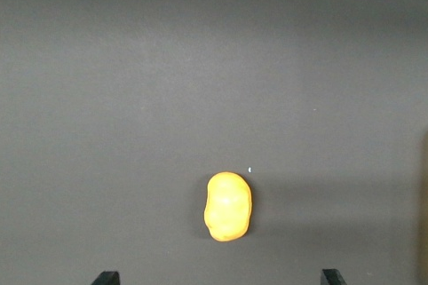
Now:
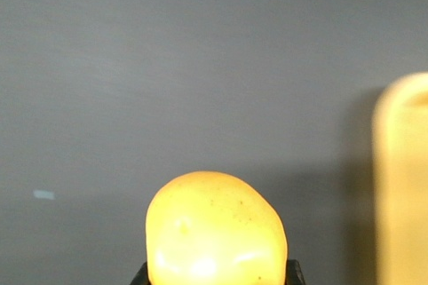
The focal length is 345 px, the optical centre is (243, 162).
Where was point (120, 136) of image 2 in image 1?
[300, 141]
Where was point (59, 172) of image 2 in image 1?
[264, 160]
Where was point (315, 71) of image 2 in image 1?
[415, 110]
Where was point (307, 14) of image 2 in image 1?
[413, 78]
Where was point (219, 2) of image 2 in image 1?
[363, 69]
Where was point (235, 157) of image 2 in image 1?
[364, 157]
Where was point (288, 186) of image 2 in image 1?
[393, 176]
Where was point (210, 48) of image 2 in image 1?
[355, 95]
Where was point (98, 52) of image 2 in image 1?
[293, 94]
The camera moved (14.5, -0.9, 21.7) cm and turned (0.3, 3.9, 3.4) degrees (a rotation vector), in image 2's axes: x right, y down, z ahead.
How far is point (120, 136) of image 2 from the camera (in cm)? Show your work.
In image 1: (300, 141)
Lens distortion: small
With the camera's turn undone = (300, 141) rotated by (-0.3, -3.9, -3.4) degrees = (275, 140)
Parallax in x = 275 − 120 = 155 px
Pixels from centre = 275 − 243 = 32 px
Depth = (focal length × move right − pixels from centre × move ahead) ÷ parallax = (345 × 14.5 − 32 × 21.7) ÷ 155 = (5002.5 − 694.4) ÷ 155 = 4308.1 ÷ 155 = 27.8 cm
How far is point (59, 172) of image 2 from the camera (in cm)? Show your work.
In image 1: (264, 160)
Lens distortion: small
With the camera's turn undone = (264, 160) rotated by (-0.3, -3.9, -3.4) degrees = (240, 161)
Parallax in x = 240 − 59 = 181 px
Pixels from centre = 240 − 243 = -3 px
Depth = (focal length × move right − pixels from centre × move ahead) ÷ parallax = (345 × 14.5 − (-3) × 21.7) ÷ 181 = (5002.5 − (-65.1)) ÷ 181 = 5067.6 ÷ 181 = 28.0 cm
